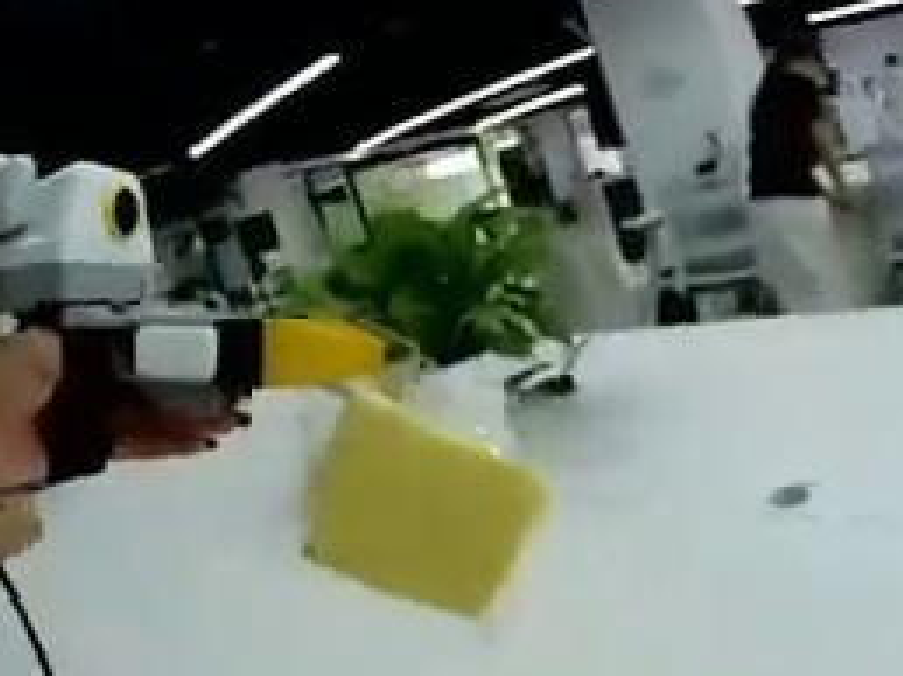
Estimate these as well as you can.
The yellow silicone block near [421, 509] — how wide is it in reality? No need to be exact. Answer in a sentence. The real width of the yellow silicone block near [421, 509] is roughly 9 centimetres.
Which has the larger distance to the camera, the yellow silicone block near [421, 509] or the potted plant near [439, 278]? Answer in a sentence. For the yellow silicone block near [421, 509] versus the potted plant near [439, 278], the deeper object is the potted plant.
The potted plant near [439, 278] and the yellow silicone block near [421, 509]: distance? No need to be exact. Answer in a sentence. Going straight from the potted plant near [439, 278] to the yellow silicone block near [421, 509] covers 59 centimetres.
